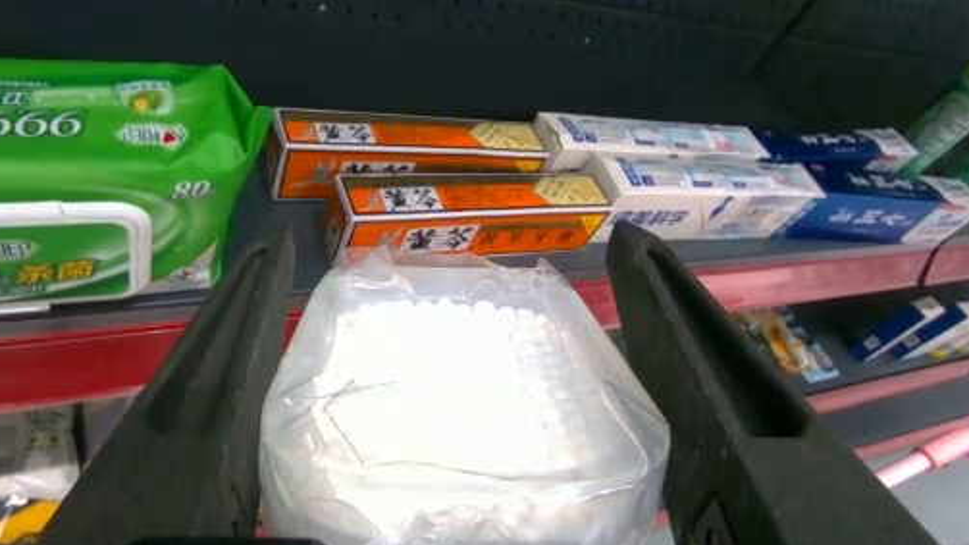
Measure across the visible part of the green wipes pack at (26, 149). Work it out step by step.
Actual span ≈ 10.7 cm
Opposite edges: (26, 60), (26, 311)
Apparent span = 311 − 60 = 251 px
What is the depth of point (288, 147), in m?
0.364
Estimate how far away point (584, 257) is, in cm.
44.0
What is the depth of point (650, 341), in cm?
11.0
